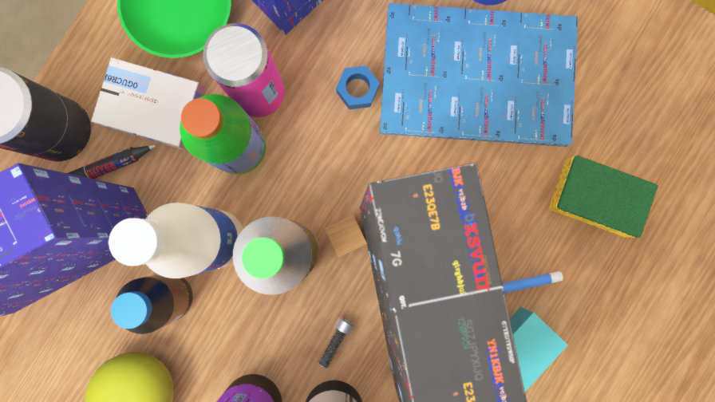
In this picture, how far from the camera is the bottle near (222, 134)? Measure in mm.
Close to 478 mm.
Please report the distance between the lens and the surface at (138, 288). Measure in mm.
The surface at (138, 288) sits about 512 mm away.
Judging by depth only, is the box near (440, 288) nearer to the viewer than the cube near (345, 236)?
Yes.
